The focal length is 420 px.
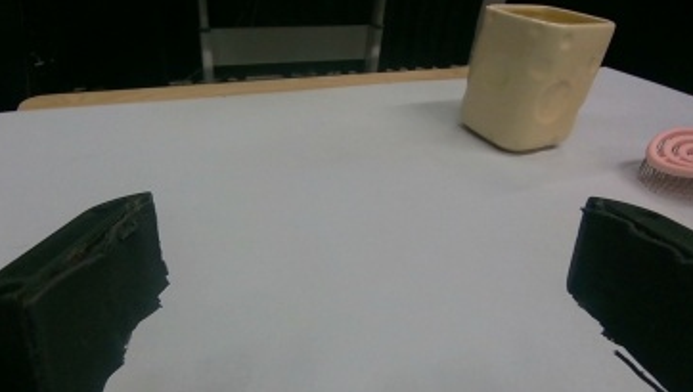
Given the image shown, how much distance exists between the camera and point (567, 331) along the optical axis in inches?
8.47

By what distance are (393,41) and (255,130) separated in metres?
2.159

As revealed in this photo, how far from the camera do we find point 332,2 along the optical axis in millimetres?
1869

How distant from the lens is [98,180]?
281 millimetres

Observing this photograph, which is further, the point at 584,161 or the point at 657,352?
the point at 584,161

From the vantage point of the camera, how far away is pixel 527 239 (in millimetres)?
276

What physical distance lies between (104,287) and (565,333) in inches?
8.52

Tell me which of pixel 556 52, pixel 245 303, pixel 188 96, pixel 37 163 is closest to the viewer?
pixel 245 303

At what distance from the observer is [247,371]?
0.176m

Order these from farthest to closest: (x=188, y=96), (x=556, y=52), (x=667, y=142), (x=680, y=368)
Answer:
(x=188, y=96) → (x=667, y=142) → (x=556, y=52) → (x=680, y=368)

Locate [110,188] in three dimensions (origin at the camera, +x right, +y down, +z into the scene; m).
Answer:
(-0.162, -0.005, 0.275)

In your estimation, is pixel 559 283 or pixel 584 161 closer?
pixel 559 283

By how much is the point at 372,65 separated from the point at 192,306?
1813 millimetres

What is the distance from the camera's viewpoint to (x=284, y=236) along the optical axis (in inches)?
9.98

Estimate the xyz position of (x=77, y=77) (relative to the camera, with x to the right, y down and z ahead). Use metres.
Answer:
(-1.028, -0.454, 1.528)

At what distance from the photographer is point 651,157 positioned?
0.347 m

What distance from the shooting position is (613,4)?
46.91 inches

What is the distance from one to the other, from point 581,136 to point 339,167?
266 millimetres

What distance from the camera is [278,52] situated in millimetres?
1769

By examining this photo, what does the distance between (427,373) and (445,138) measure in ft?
0.834

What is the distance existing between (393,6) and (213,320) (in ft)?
7.636

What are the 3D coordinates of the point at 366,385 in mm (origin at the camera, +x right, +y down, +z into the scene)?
(8, 81, 178)

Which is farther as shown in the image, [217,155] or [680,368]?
[217,155]
